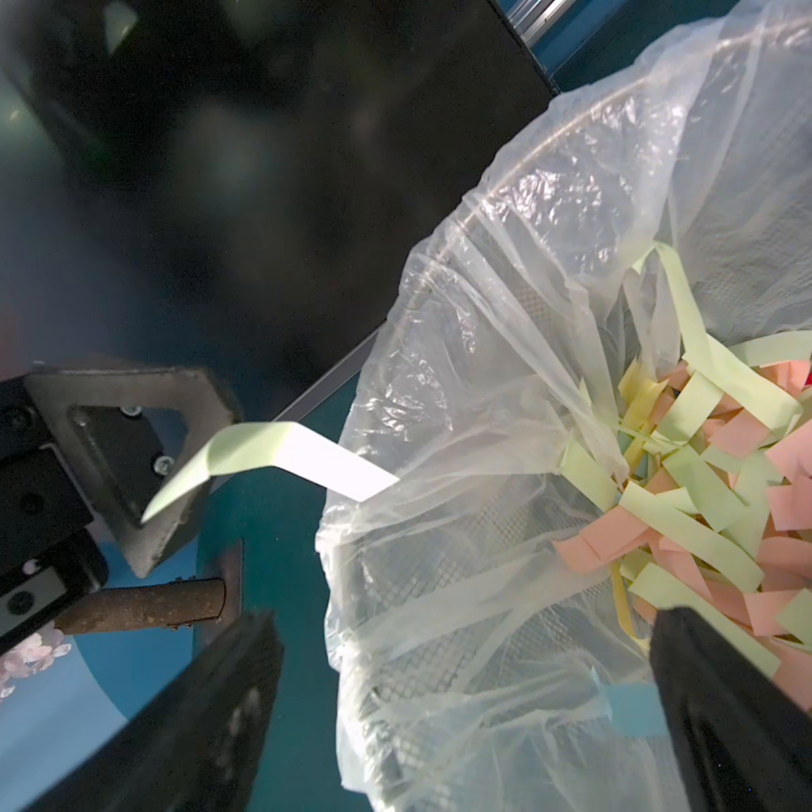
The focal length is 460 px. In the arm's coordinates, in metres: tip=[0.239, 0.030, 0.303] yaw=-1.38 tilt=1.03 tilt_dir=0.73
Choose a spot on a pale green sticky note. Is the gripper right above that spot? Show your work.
Pale green sticky note: at (652, 509)
Spot straight below the gripper: (709, 600)
Offset right in the picture ≈ -0.020 m
Offset up in the picture ≈ 0.045 m
Picture right, in the arm's axes = (cos(yaw), sin(yaw)) = (cos(-1.38), sin(-1.38)) = (0.190, -0.982)
Picture up, in the arm's axes = (-sin(yaw), cos(yaw)) = (0.982, 0.190)
Move = offset right × picture right + offset up × picture up = -0.020 × (0.190, -0.982) + 0.045 × (0.982, 0.190) = (0.040, 0.028) m
New position = tip + move = (0.239, 0.030) + (0.040, 0.028) = (0.279, 0.058) m
Length of the move = √(0.040² + 0.028²) = 0.049 m
Lined up (within 0.02 m)? 0.049 ≥ 0.02, so no
